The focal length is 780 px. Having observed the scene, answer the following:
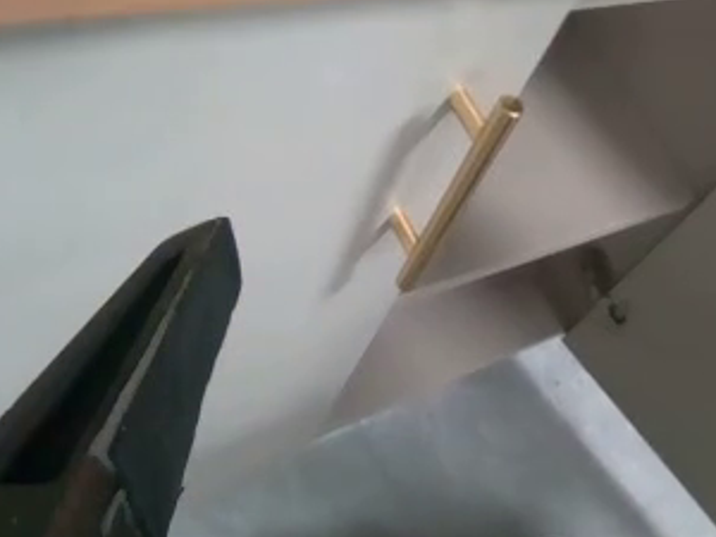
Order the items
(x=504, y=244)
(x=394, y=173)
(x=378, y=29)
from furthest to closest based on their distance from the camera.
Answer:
(x=504, y=244) > (x=394, y=173) > (x=378, y=29)

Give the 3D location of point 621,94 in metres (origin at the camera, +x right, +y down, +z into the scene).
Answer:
(0.266, -0.176, 0.748)

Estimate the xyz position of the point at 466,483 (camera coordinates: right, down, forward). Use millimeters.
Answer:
(132, 257, 913)

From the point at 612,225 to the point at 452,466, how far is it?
1.296 ft

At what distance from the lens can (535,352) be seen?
1.011 metres

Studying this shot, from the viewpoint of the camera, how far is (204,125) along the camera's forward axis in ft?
0.860

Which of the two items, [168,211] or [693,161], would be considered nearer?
[168,211]

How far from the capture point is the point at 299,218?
0.349 metres

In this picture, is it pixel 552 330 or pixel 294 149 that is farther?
pixel 552 330

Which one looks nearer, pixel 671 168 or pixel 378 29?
pixel 378 29

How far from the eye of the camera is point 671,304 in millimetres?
765

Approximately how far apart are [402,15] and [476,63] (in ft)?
0.190

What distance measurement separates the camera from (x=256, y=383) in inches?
20.18

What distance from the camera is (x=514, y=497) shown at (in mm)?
923

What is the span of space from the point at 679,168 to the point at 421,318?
32.6 centimetres

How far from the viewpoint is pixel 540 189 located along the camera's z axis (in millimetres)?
652

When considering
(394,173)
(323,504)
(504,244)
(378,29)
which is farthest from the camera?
(323,504)

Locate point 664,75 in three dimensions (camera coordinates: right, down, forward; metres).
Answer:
(0.293, -0.185, 0.702)

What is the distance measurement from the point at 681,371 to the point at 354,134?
615mm

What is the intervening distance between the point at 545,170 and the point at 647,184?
113mm

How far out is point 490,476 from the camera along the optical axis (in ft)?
3.036

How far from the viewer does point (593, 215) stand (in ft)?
2.142

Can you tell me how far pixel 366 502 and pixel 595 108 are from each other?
0.496m
